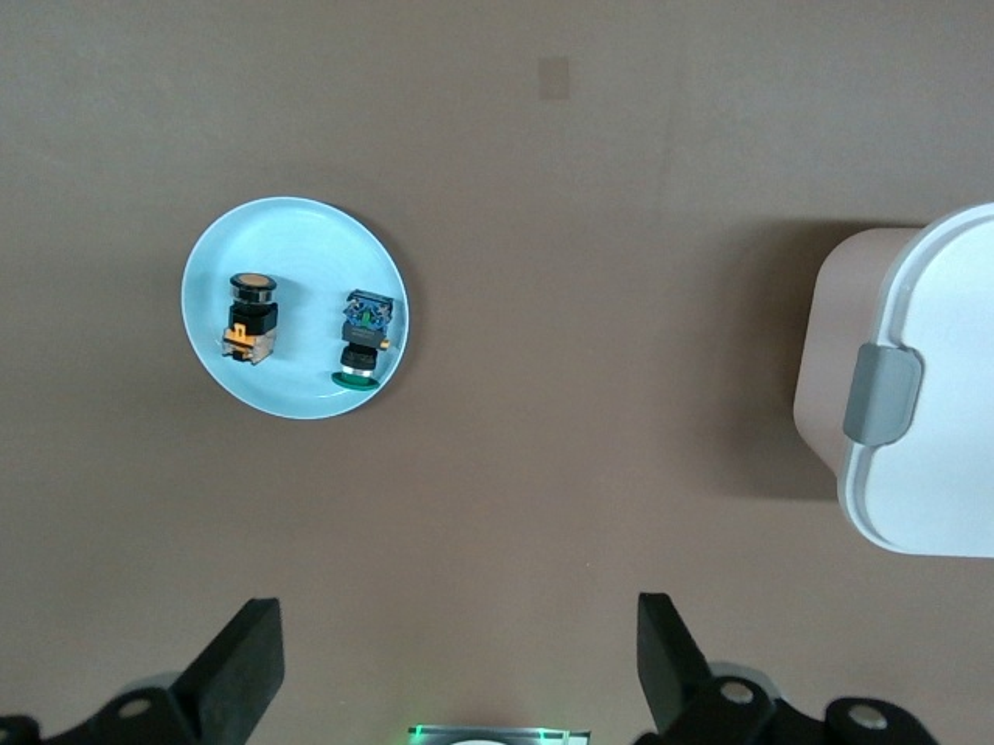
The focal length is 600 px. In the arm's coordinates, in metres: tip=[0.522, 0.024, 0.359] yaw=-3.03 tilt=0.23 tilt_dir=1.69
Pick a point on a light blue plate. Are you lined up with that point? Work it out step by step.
Light blue plate: pixel (292, 242)
Spot straight below the gripper: (488, 318)
Offset right in the picture ~ -0.159 m
Offset up in the picture ~ 0.067 m
Picture right, in the arm's axes = (cos(yaw), sin(yaw)) = (cos(-3.03), sin(-3.03)) = (-0.994, -0.111)
Picture up, in the arm's axes = (-sin(yaw), cos(yaw)) = (0.111, -0.994)
Move = offset right * picture right + offset up * picture up = -0.159 * (-0.994, -0.111) + 0.067 * (0.111, -0.994) = (0.165, -0.049) m
Target = tip + move = (0.522, 0.024) + (0.165, -0.049) = (0.687, -0.025) m
Length of the move = sqrt(0.165**2 + (-0.049)**2) = 0.172 m
Lined up (within 0.02 m)? 0.172 >= 0.02, so no
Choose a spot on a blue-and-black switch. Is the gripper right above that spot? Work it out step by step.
Blue-and-black switch: pixel (361, 332)
Spot straight below the gripper: (488, 318)
Offset right in the picture ~ -0.102 m
Offset up in the picture ~ -0.004 m
Picture right, in the arm's axes = (cos(yaw), sin(yaw)) = (cos(-3.03), sin(-3.03)) = (-0.994, -0.111)
Picture up, in the arm's axes = (-sin(yaw), cos(yaw)) = (0.111, -0.994)
Move = offset right * picture right + offset up * picture up = -0.102 * (-0.994, -0.111) + (-0.004) * (0.111, -0.994) = (0.101, 0.015) m
Target = tip + move = (0.522, 0.024) + (0.101, 0.015) = (0.623, 0.039) m
Length of the move = sqrt(0.101**2 + 0.015**2) = 0.102 m
Lined up (within 0.02 m)? 0.102 >= 0.02, so no
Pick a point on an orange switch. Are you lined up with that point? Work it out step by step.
Orange switch: pixel (250, 318)
Spot straight below the gripper: (488, 318)
Offset right in the picture ~ -0.186 m
Offset up in the picture ~ 0.012 m
Picture right, in the arm's axes = (cos(yaw), sin(yaw)) = (cos(-3.03), sin(-3.03)) = (-0.994, -0.111)
Picture up, in the arm's axes = (-sin(yaw), cos(yaw)) = (0.111, -0.994)
Move = offset right * picture right + offset up * picture up = -0.186 * (-0.994, -0.111) + 0.012 * (0.111, -0.994) = (0.186, 0.009) m
Target = tip + move = (0.522, 0.024) + (0.186, 0.009) = (0.708, 0.033) m
Length of the move = sqrt(0.186**2 + 0.009**2) = 0.186 m
Lined up (within 0.02 m)? 0.186 >= 0.02, so no
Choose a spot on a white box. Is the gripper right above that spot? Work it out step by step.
White box: pixel (932, 396)
Spot straight below the gripper: (488, 318)
Offset right in the picture ~ 0.280 m
Offset up in the picture ~ -0.020 m
Picture right, in the arm's axes = (cos(yaw), sin(yaw)) = (cos(-3.03), sin(-3.03)) = (-0.994, -0.111)
Picture up, in the arm's axes = (-sin(yaw), cos(yaw)) = (0.111, -0.994)
Move = offset right * picture right + offset up * picture up = 0.280 * (-0.994, -0.111) + (-0.020) * (0.111, -0.994) = (-0.281, -0.011) m
Target = tip + move = (0.522, 0.024) + (-0.281, -0.011) = (0.241, 0.013) m
Length of the move = sqrt((-0.281)**2 + (-0.011)**2) = 0.281 m
Lined up (within 0.02 m)? 0.281 >= 0.02, so no
